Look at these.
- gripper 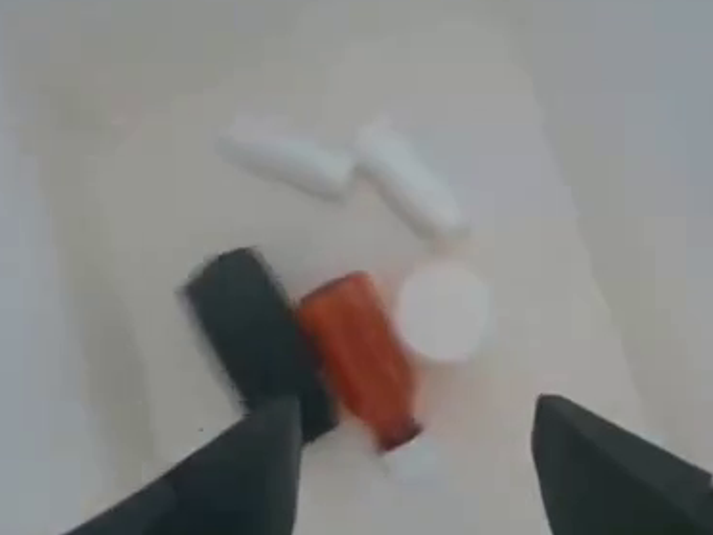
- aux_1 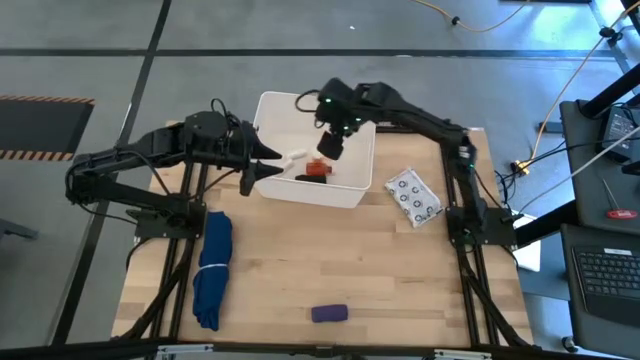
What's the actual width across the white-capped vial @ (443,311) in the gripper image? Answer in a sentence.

A grasp on the white-capped vial @ (443,311) in the gripper image requires a jaw opening of about 0.044 m.

